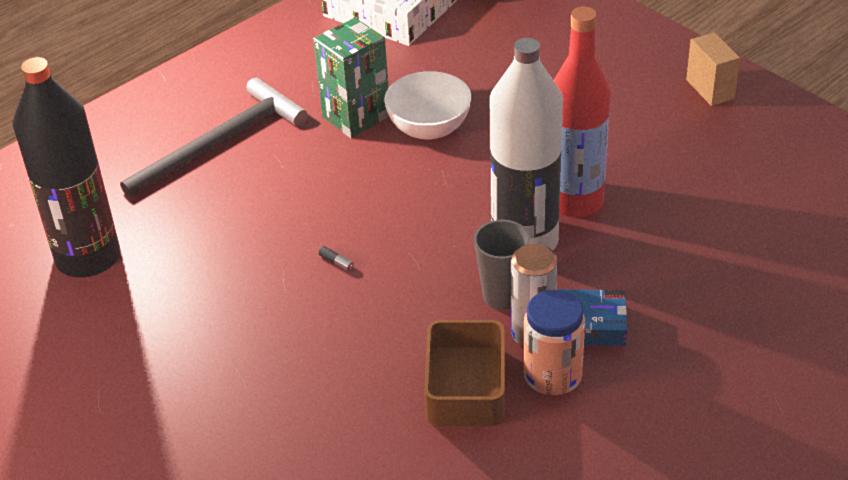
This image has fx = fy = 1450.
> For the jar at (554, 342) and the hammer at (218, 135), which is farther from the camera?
The hammer
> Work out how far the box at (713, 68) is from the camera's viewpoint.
2.05 m
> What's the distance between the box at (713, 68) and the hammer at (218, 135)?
0.71 m
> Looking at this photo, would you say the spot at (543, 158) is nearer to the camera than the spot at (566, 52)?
Yes
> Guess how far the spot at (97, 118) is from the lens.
2.13 m
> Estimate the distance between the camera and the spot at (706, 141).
2.04 m
